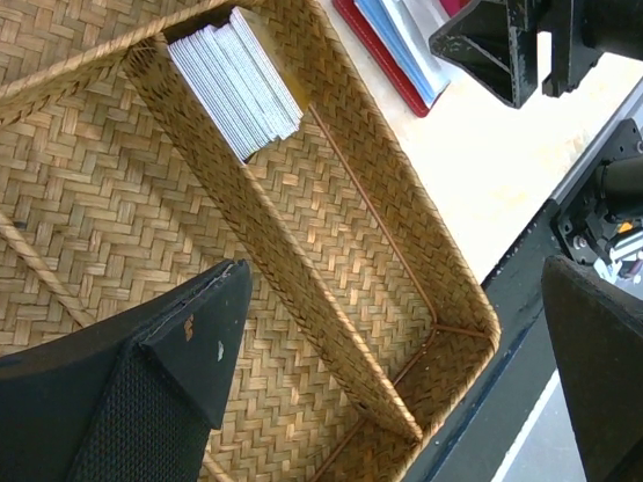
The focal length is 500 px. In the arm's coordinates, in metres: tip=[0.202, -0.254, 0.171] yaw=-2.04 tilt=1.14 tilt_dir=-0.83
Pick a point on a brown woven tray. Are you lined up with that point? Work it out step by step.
Brown woven tray: at (77, 191)
Spot straight below the gripper: (218, 272)
Error right in the image ≈ -0.070 m
Error up in the image ≈ 0.036 m
Image right, in the arm's axes = (cos(yaw), sin(yaw)) = (cos(-2.04), sin(-2.04)) = (-0.452, -0.892)
Image up, in the arm's axes = (-sin(yaw), cos(yaw)) = (0.892, -0.452)
Move = error right · image right + error up · image up = -0.070 · (-0.452, -0.892) + 0.036 · (0.892, -0.452) = (0.064, 0.046) m
Target = tip + move = (0.202, -0.254) + (0.064, 0.046) = (0.266, -0.208) m
Distance to move = √(0.064² + 0.046²) = 0.079 m
Lined up (within 0.02 m)? 0.079 ≥ 0.02, so no
